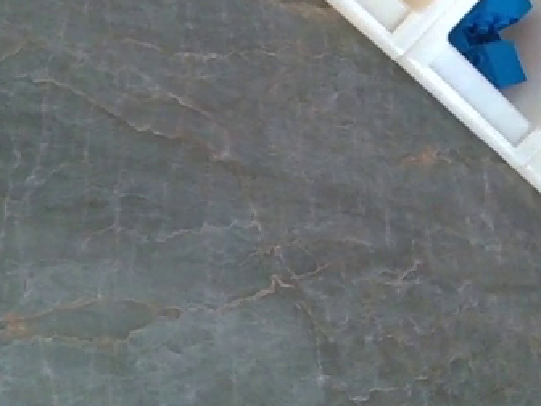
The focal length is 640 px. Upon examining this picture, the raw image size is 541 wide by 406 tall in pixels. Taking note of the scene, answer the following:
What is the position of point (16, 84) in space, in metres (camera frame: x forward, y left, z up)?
(0.258, 0.104, 0.049)

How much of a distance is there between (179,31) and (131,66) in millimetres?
36

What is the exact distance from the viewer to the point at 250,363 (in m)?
0.30

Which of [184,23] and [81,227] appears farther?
[184,23]

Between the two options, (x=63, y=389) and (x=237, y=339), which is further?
(x=237, y=339)

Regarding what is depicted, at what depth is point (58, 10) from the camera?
0.28 meters

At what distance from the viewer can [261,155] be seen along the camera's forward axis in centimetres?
32.8

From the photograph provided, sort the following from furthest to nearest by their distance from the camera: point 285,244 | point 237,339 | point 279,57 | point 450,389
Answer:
point 450,389 → point 279,57 → point 285,244 → point 237,339

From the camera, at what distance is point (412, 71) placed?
1.241ft

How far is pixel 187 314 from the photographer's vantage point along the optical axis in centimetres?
28.4

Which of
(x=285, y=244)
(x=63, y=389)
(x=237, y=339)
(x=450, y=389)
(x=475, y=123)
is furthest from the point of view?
(x=475, y=123)

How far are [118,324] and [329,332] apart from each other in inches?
4.48

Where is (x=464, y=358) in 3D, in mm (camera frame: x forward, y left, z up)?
(388, -117, -93)

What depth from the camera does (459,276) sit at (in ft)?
1.32

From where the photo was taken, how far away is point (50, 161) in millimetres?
260

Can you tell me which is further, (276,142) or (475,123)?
(475,123)

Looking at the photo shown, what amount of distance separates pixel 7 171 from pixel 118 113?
56 mm

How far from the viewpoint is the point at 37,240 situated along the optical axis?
0.824ft

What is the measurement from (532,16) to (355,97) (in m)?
0.20

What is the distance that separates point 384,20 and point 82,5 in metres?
0.17

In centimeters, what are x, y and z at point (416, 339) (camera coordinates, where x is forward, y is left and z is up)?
(36.6, -8.3, -7.7)

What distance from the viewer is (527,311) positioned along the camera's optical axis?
0.44 metres

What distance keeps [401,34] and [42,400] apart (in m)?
0.26
